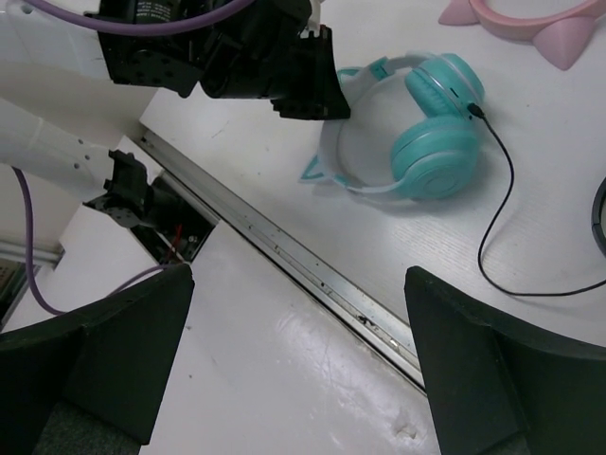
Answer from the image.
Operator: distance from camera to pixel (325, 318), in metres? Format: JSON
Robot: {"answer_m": 0.422}
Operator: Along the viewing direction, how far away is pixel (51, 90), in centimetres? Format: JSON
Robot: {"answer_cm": 66.2}
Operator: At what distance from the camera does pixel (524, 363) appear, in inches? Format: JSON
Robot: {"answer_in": 2.6}
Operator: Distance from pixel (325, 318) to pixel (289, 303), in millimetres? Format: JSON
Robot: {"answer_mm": 54}
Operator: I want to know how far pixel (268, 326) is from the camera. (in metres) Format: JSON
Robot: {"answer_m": 0.459}
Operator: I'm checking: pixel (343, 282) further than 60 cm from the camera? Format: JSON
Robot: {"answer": false}
